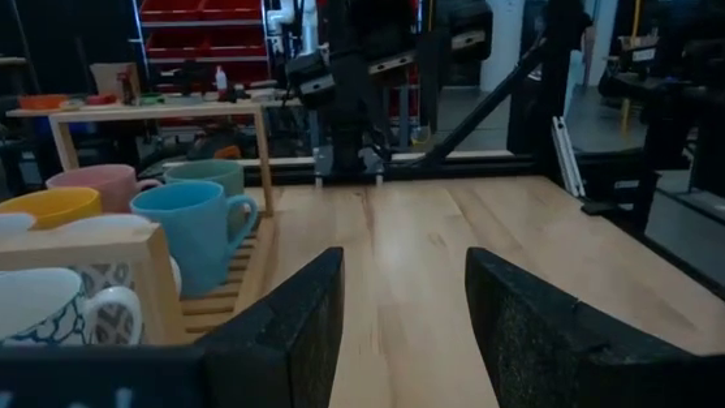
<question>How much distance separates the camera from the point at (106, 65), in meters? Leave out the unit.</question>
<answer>3.354</answer>
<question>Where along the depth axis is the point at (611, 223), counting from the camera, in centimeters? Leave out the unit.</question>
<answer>57.2</answer>
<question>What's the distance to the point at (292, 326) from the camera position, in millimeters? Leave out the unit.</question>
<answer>66</answer>
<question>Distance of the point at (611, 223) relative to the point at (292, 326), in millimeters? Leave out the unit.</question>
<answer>619</answer>
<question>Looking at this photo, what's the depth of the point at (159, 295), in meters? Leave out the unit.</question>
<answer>0.186</answer>
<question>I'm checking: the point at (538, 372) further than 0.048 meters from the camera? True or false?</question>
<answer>true</answer>
